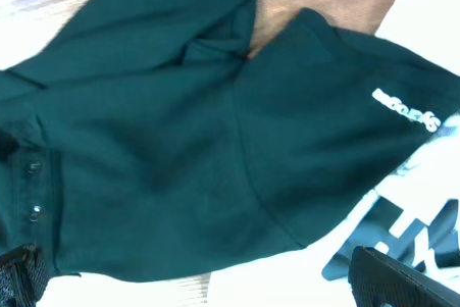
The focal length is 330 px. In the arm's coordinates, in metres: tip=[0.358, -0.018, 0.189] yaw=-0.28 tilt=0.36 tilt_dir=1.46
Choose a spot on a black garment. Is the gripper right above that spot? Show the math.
Black garment: at (172, 157)
Going straight down, the gripper lands at: (212, 164)
Offset right in the image ≈ -0.036 m
Offset up in the image ≈ 0.005 m
Image right, in the arm's axes = (cos(yaw), sin(yaw)) = (cos(-0.28), sin(-0.28)) = (0.961, -0.276)
Image up, in the arm's axes = (-sin(yaw), cos(yaw)) = (0.276, 0.961)
Move = offset right × image right + offset up × image up = -0.036 × (0.961, -0.276) + 0.005 × (0.276, 0.961) = (-0.033, 0.015) m
Goal = tip + move = (0.358, -0.018) + (-0.033, 0.015) = (0.325, -0.003) m
Length of the move = √((-0.033)² + 0.015²) = 0.036 m
Lined up (within 0.02 m)? 0.036 ≥ 0.02, so no
